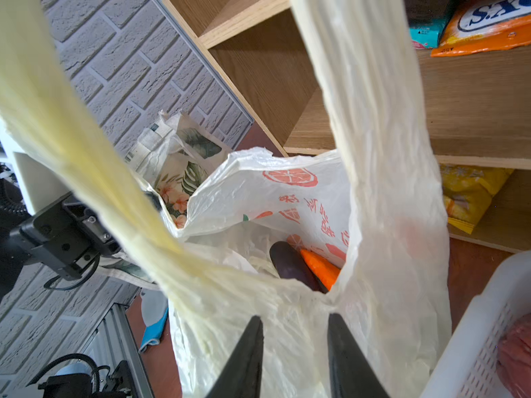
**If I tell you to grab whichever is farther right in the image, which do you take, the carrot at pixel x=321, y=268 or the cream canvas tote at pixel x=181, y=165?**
the carrot

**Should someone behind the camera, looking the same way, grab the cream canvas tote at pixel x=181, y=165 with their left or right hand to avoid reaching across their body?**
left

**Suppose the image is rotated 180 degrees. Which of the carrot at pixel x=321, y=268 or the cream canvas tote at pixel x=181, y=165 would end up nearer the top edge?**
the carrot

